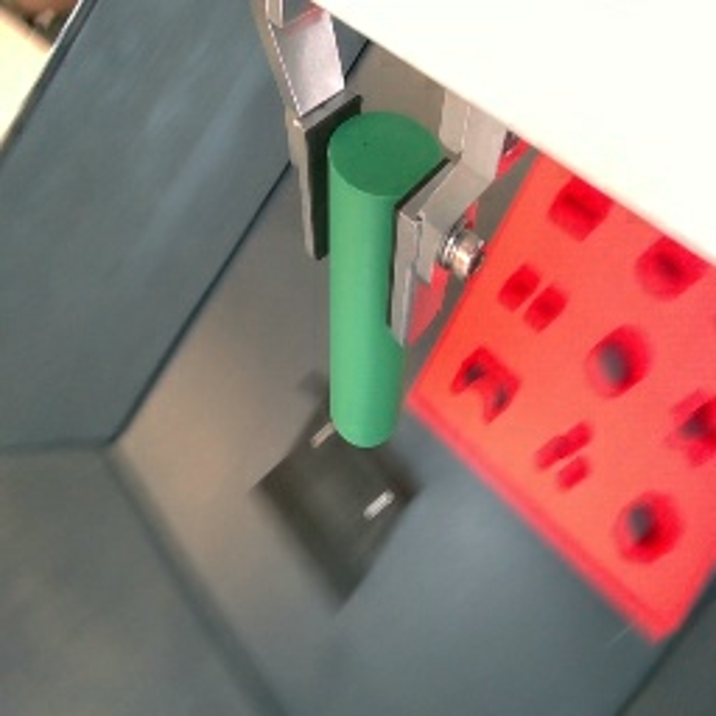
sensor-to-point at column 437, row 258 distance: 11.0cm
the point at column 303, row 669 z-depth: 42.9cm
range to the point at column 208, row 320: 49.6cm
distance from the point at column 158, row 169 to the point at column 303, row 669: 40.7cm
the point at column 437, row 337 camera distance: 42.6cm
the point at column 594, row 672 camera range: 36.3cm
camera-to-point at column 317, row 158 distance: 13.3cm
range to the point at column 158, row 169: 44.7cm
